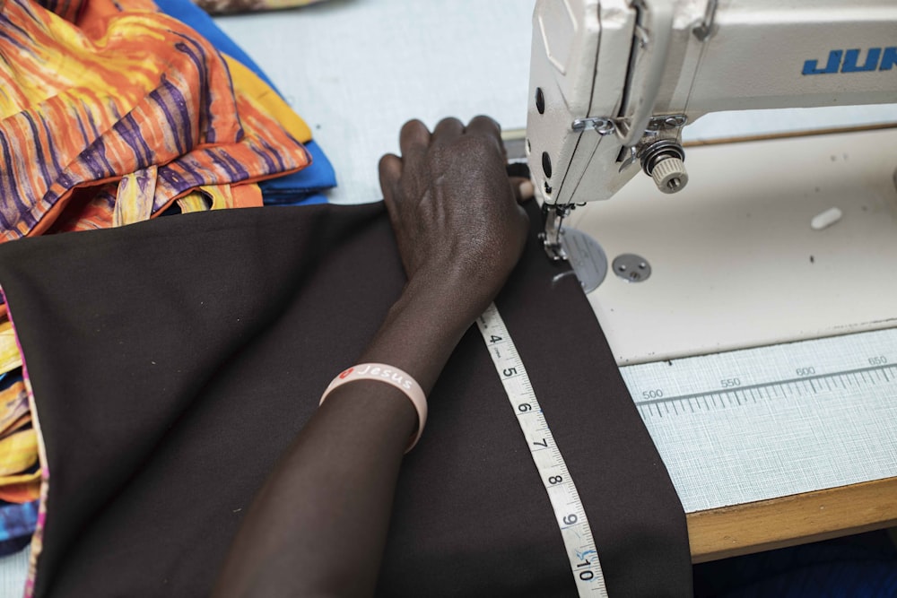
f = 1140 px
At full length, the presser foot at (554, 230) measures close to 40 mm.
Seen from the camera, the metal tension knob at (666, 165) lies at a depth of 700 mm.
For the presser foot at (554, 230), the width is 16 mm.
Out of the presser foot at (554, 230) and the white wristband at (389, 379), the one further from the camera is the presser foot.
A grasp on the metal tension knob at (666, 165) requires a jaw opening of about 26 mm.
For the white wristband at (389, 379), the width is 54 mm.
